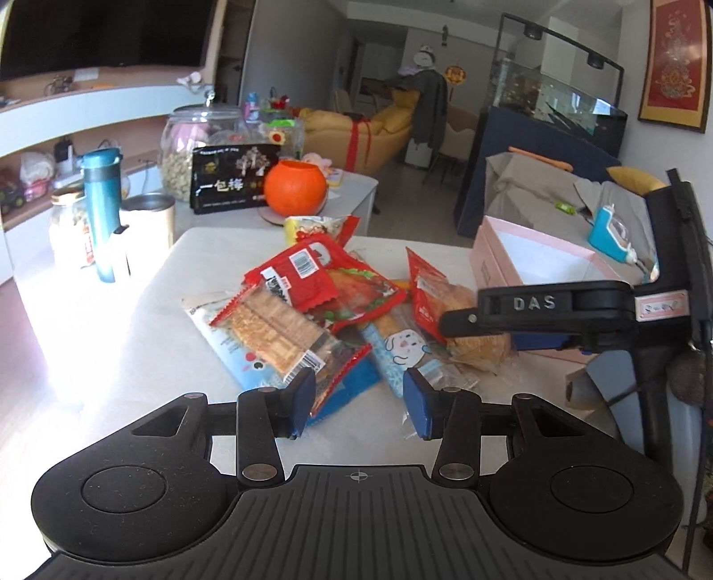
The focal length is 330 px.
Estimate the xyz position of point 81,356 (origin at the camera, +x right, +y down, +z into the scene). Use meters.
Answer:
(-0.359, 0.080, 0.317)

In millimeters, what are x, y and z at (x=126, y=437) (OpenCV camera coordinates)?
(-56, 34, 61)

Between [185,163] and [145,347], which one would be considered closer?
[145,347]

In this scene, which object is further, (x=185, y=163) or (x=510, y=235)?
(x=185, y=163)

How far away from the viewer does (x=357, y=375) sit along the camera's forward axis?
225 mm

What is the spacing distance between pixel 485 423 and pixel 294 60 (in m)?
4.388

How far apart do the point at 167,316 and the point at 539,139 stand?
2098 millimetres

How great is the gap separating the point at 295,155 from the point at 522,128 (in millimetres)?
1545

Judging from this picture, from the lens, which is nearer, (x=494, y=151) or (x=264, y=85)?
(x=494, y=151)

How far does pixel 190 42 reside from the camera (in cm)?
155.7

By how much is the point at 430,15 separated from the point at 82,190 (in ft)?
18.643

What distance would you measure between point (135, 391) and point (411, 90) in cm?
205.2

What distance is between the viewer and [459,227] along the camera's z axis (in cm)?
210.9

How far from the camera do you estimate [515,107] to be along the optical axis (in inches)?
66.65

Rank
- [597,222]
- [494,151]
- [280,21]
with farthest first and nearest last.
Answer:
1. [280,21]
2. [494,151]
3. [597,222]

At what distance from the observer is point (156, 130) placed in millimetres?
1794

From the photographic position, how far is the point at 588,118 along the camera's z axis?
1603 mm

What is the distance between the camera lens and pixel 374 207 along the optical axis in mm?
2188

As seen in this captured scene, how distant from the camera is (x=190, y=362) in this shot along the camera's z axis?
0.690 feet

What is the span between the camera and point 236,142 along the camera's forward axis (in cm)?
76.1

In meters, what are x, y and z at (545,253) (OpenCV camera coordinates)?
(0.271, -0.060, 0.424)

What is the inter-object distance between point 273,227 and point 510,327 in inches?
24.53

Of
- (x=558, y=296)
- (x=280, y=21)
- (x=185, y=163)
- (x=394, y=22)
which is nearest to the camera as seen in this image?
(x=558, y=296)
